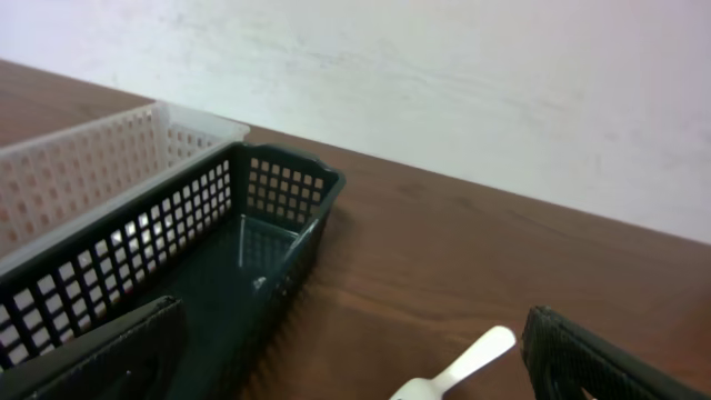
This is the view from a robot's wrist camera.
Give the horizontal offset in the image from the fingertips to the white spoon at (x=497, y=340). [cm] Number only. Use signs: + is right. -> +13.0
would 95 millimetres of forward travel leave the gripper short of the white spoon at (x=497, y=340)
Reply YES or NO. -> YES.
